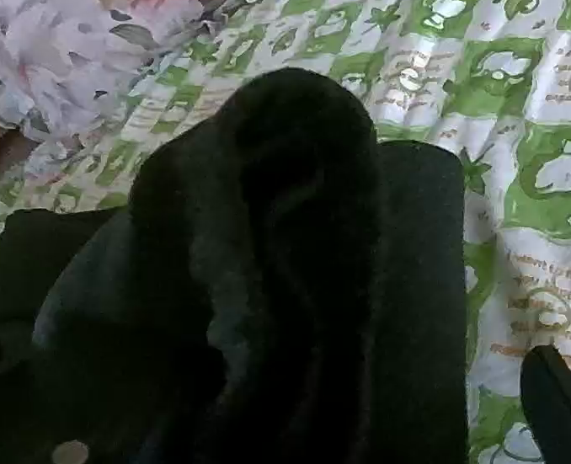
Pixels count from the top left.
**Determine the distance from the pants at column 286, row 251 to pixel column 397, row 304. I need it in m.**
0.027 m

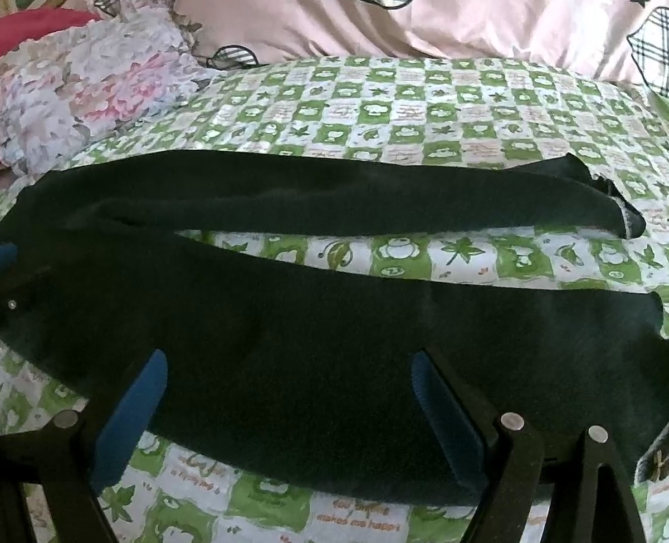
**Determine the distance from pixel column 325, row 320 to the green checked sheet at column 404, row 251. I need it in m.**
0.073 m

